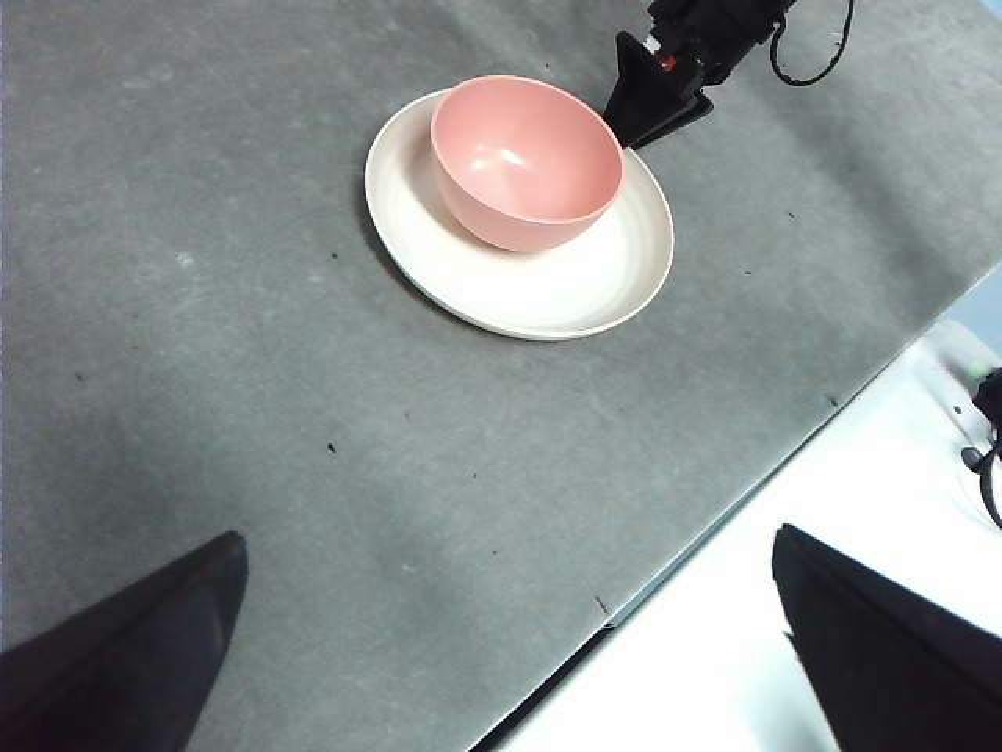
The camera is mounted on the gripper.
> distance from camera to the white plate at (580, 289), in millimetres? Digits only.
450
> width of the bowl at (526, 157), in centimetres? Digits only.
11.7
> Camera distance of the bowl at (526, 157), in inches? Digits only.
19.0
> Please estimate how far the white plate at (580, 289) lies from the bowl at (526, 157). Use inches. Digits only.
4.1
